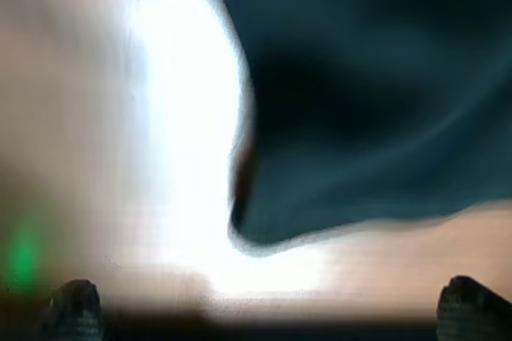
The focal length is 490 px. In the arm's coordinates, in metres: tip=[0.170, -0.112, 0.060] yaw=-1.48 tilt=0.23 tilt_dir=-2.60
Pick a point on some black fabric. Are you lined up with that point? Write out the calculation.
Black fabric: at (491, 14)
Going straight down, the gripper lands at: (246, 92)
Gap right in the picture: about 0.073 m
Gap up in the picture: about 0.025 m
Picture right, in the arm's axes = (cos(yaw), sin(yaw)) = (cos(-1.48), sin(-1.48)) = (0.091, -0.996)
Picture up, in the arm's axes = (-sin(yaw), cos(yaw)) = (0.996, 0.091)
Move = gap right * picture right + gap up * picture up = 0.073 * (0.091, -0.996) + 0.025 * (0.996, 0.091) = (0.032, -0.070) m
Goal = tip + move = (0.170, -0.112) + (0.032, -0.070) = (0.202, -0.182) m
Length of the move = sqrt(0.032^2 + (-0.070)^2) = 0.077 m
Lined up (within 0.02 m)? 0.077 >= 0.02, so no
